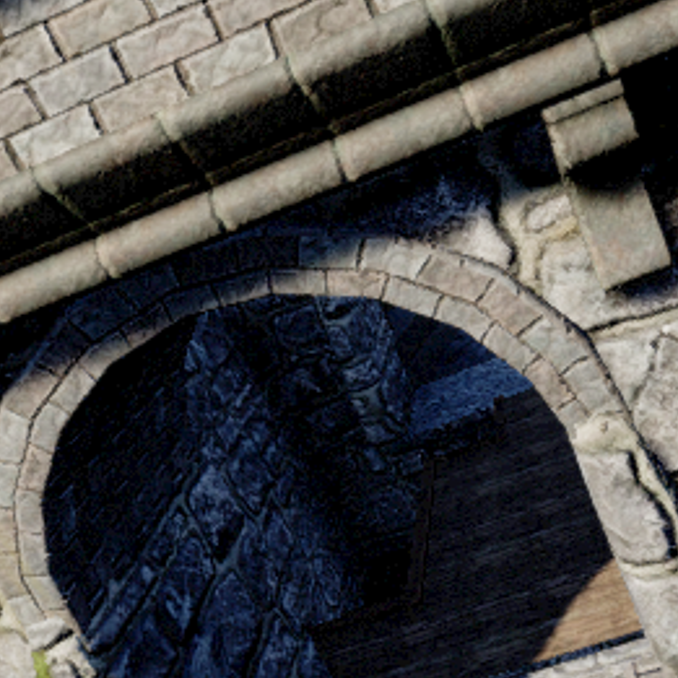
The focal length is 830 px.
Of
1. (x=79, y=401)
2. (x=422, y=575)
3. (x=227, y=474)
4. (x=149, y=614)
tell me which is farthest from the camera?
(x=227, y=474)

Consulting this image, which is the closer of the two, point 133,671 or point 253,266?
point 253,266

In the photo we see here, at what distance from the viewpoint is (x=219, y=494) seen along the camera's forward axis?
6605 mm

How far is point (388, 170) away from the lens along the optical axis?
332 centimetres

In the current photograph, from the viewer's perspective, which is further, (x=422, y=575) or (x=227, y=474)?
(x=227, y=474)

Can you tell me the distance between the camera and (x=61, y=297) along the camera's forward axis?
367 cm

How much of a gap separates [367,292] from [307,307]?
8660 mm

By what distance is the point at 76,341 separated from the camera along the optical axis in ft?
13.4

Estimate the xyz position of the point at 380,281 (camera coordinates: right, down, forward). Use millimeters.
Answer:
(210, -253, 3756)

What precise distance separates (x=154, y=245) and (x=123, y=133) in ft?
1.51

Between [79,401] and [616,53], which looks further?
[79,401]

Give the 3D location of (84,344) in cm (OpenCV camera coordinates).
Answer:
(-114, 3, 409)

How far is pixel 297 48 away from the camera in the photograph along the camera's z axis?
312cm

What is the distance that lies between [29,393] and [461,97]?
248 cm

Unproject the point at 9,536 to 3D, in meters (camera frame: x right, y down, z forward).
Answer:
(-1.62, 1.01, 4.49)

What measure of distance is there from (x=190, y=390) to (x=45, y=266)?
22.7 ft

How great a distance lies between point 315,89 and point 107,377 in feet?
6.27

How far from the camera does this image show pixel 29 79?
3.32 meters

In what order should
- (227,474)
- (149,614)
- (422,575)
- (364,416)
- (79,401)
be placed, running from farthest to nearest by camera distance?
(364,416) > (227,474) > (422,575) > (149,614) > (79,401)

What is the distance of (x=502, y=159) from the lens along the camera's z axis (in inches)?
141

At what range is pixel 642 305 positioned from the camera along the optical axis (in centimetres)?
366

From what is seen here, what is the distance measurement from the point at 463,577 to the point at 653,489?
5066 millimetres

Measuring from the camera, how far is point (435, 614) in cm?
814
